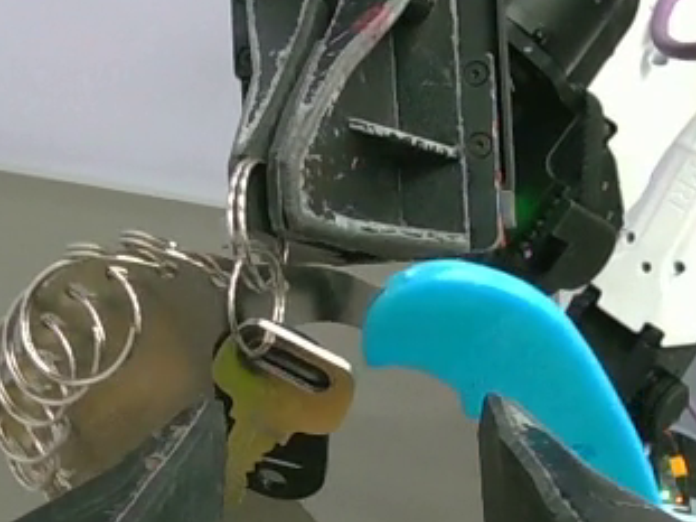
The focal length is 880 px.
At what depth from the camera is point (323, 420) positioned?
14.7 centimetres

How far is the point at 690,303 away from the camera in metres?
0.516

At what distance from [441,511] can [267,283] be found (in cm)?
48.8

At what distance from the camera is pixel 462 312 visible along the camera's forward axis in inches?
6.06

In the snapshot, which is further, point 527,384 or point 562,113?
point 562,113

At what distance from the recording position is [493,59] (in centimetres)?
22.8

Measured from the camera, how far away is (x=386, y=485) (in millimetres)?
612

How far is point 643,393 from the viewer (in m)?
0.531

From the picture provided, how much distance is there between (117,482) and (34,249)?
0.740m

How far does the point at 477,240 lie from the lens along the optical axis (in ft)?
0.699

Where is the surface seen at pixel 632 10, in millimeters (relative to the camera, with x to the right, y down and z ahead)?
(103, -90, 321)

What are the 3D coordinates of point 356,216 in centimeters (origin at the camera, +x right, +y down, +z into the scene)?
(0.2, -0.9, 17.7)

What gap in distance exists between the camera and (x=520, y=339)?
0.511 ft

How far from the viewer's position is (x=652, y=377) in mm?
530

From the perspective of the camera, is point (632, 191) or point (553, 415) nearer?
point (553, 415)

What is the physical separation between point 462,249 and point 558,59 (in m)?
0.126

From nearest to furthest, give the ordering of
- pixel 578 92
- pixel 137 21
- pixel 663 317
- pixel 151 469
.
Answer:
pixel 151 469 < pixel 578 92 < pixel 663 317 < pixel 137 21

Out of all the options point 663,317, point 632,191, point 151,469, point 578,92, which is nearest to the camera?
point 151,469

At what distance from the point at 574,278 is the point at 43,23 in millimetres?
675

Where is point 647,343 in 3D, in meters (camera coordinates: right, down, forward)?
(0.178, 0.050, 0.518)

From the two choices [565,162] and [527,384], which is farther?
[565,162]

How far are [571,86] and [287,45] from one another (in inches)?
6.45

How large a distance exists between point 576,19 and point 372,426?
1.363ft
